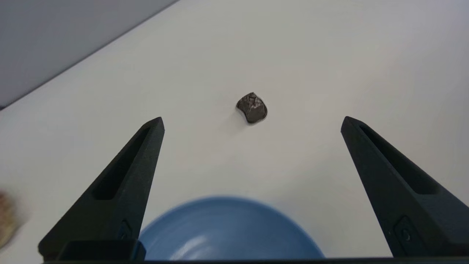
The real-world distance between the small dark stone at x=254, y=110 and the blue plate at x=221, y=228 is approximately 123 millimetres.
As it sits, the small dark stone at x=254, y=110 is 27 millimetres tall.
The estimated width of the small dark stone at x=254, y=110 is 24 millimetres.
